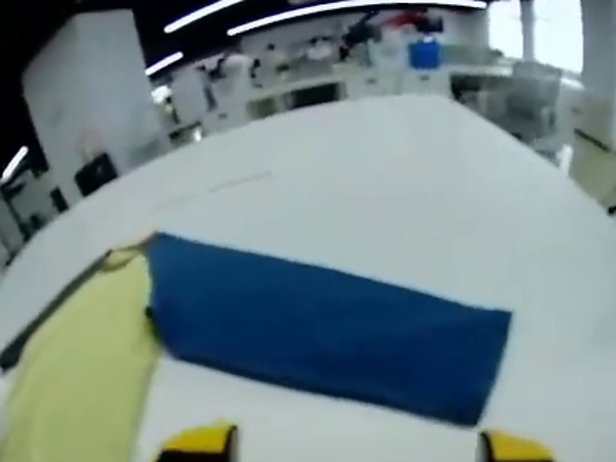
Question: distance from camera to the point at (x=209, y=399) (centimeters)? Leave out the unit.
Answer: 17.9

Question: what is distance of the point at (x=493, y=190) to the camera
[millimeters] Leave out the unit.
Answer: 306

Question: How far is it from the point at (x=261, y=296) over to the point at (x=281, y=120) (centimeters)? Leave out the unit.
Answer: 80.0

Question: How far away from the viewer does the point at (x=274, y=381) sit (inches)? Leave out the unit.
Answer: 7.1

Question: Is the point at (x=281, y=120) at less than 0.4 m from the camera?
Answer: no

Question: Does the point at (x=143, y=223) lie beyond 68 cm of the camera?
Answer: no

